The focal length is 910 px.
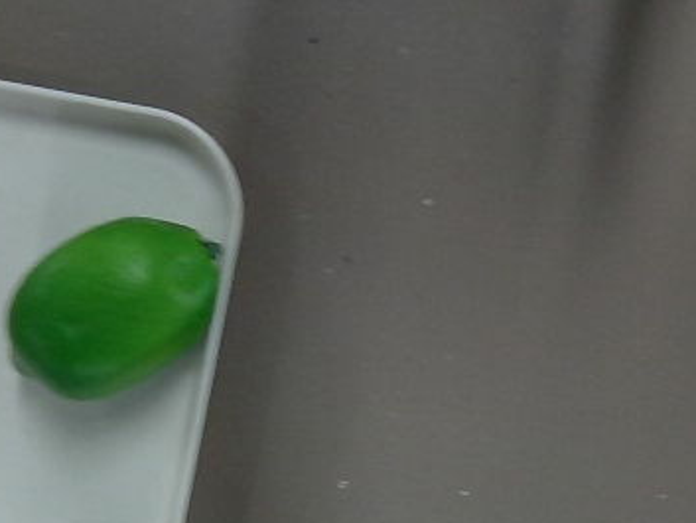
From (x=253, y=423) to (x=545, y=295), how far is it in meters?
0.110

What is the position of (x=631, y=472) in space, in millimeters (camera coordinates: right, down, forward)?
(99, 74, 317)

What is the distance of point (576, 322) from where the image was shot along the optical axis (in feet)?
1.035

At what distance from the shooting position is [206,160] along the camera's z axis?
31.2cm

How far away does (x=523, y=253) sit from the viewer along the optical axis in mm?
314

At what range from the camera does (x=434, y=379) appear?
1.034ft

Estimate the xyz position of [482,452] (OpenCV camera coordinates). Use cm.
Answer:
(4.7, 6.7, 31.6)

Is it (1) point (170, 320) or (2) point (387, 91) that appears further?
(2) point (387, 91)

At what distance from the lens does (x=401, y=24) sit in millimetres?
311

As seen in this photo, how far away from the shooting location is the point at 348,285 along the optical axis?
31.4 centimetres

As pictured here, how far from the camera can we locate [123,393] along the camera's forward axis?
1.030 feet

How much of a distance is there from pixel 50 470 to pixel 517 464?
16.4 centimetres

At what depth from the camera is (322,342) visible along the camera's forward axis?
1.031 feet

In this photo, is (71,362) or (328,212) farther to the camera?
(328,212)

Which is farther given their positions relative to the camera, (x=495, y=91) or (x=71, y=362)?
(x=495, y=91)

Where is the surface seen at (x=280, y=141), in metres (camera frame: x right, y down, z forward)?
(-0.023, -0.041, 0.313)

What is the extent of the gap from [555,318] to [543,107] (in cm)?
7.1

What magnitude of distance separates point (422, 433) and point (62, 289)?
131 millimetres

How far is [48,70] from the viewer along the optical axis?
1.028ft

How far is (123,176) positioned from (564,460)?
0.182 metres

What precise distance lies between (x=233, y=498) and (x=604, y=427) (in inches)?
5.19
